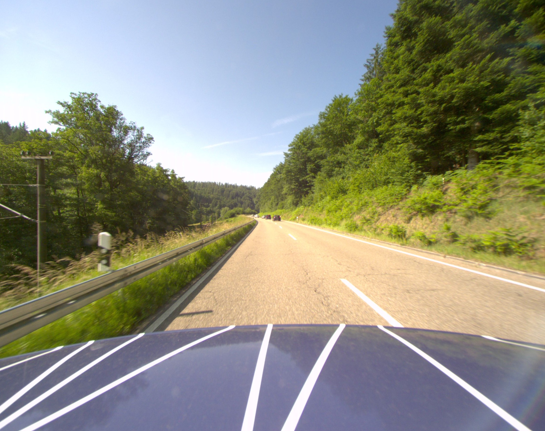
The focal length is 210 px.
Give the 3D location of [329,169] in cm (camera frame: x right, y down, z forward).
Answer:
(1103, -901, 4186)

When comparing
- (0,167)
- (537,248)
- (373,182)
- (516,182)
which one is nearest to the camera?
(537,248)

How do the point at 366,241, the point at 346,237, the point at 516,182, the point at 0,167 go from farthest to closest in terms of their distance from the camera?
the point at 0,167
the point at 346,237
the point at 366,241
the point at 516,182

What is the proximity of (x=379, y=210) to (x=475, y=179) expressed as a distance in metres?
4.66

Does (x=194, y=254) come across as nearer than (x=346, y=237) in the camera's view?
Yes

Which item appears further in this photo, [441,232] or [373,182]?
[373,182]

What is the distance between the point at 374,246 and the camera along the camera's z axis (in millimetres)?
10221

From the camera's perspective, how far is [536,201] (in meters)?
6.33

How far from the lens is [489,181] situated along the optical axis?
821 cm

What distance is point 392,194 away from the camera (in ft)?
45.9

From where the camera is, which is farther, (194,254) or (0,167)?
(0,167)

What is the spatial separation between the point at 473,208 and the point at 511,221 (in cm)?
133

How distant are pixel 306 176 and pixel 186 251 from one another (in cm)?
4934

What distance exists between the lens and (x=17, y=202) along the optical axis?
80.9 ft

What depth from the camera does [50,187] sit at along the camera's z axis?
3152 cm

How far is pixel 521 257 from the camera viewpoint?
17.5 ft

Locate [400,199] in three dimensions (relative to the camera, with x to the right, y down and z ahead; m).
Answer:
(7.42, -0.95, 12.55)

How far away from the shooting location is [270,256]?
881 cm

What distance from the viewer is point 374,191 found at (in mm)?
17706

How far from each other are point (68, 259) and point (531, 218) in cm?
4522

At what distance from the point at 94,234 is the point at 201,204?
64.1 feet

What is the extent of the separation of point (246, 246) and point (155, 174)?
62.2 metres

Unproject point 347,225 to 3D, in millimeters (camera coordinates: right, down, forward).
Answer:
(5641, 762, 16281)
